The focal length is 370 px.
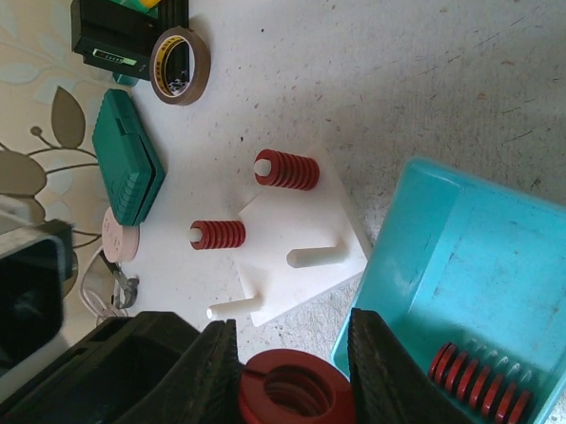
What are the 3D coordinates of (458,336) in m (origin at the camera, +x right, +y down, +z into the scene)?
(0.118, 0.083, 0.248)

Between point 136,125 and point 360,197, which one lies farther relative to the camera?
point 136,125

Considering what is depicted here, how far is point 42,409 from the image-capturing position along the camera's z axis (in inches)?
4.65

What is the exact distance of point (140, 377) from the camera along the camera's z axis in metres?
0.163

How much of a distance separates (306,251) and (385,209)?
7.5 centimetres

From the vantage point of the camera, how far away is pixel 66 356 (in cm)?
14.4

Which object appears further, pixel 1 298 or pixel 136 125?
pixel 136 125

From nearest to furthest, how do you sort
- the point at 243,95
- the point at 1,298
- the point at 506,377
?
the point at 1,298, the point at 506,377, the point at 243,95

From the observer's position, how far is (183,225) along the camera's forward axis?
52.4 cm

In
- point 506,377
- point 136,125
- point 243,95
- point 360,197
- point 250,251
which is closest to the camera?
point 506,377

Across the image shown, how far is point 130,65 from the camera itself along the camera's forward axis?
573 mm

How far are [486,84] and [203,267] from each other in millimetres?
376

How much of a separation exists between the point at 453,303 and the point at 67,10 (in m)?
0.770

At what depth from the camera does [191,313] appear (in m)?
0.503

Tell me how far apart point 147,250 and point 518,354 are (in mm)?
530

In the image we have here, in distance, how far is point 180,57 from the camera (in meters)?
0.505

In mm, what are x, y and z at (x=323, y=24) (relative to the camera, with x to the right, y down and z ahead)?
(39, -177, 343)

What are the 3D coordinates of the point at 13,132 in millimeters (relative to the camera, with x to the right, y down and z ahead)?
(-458, -135, 620)

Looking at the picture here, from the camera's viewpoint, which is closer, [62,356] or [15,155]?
[62,356]

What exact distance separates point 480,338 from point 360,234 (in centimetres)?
11.1

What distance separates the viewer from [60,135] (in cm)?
66.9

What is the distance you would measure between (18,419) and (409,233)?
206 mm

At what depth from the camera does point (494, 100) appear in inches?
9.36
